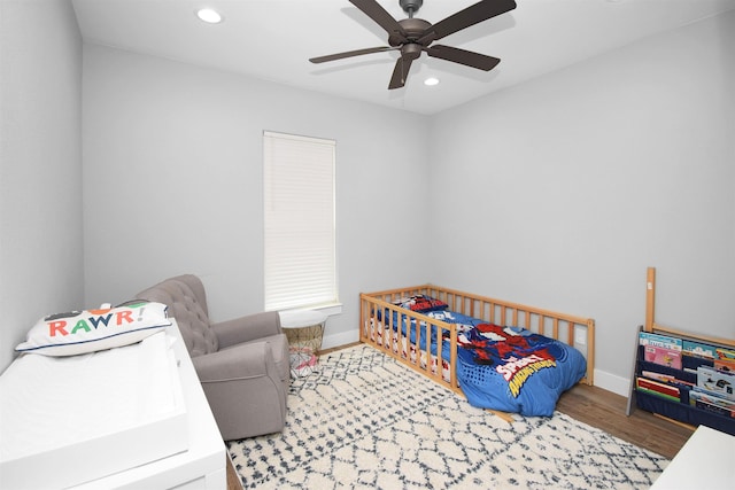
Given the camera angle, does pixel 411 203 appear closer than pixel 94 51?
No

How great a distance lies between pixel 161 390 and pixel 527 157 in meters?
3.28

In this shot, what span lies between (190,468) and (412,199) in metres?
3.63

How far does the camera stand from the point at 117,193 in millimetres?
2475

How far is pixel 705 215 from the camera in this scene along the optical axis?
2.17 metres

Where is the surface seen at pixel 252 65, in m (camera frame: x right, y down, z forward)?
(-0.95, -1.48, 2.78)

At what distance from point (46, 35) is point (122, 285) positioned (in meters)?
1.65

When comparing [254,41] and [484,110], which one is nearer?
[254,41]

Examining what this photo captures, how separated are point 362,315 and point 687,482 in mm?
2775

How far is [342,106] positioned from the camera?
349cm

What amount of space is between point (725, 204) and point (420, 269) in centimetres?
265

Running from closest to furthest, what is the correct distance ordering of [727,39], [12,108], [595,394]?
[12,108]
[727,39]
[595,394]

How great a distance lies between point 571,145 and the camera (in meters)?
2.82

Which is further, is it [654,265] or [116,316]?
[654,265]

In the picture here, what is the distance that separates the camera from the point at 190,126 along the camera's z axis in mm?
2734

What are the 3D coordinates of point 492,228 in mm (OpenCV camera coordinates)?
(1293, -167, 3496)

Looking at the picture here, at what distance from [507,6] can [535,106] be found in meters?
1.92

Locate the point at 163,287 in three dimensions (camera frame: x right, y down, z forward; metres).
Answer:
(-1.25, 0.26, 2.07)

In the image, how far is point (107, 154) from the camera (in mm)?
2432

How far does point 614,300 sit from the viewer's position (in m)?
2.61

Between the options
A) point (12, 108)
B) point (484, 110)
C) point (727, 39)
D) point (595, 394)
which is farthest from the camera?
point (484, 110)

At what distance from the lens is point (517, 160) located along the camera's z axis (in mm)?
3234

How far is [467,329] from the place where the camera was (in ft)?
10.3
